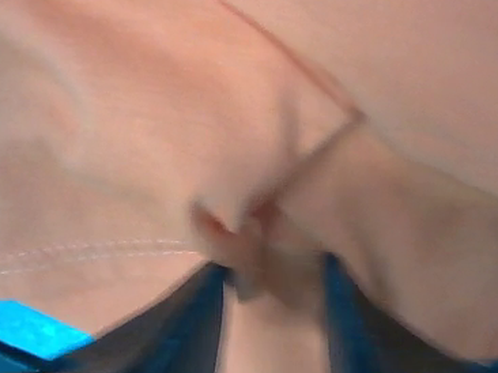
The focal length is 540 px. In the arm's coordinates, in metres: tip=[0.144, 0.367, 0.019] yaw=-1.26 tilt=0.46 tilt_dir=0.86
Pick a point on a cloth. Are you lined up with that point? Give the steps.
Cloth: at (116, 85)
Spot straight below the gripper: (278, 262)
Offset right in the picture ~ -0.041 m
Offset up in the picture ~ 0.050 m
Picture right, in the arm's axes = (cos(yaw), sin(yaw)) = (cos(-1.26), sin(-1.26)) = (0.306, -0.952)
Picture up, in the arm's axes = (-sin(yaw), cos(yaw)) = (0.952, 0.306)
Move = offset right * picture right + offset up * picture up = -0.041 * (0.306, -0.952) + 0.050 * (0.952, 0.306) = (0.035, 0.054) m
New position = tip + move = (0.144, 0.367) + (0.035, 0.054) = (0.179, 0.421) m
Length of the move = sqrt(0.035**2 + 0.054**2) = 0.064 m
Lined up (within 0.02 m)? 0.064 >= 0.02, so no
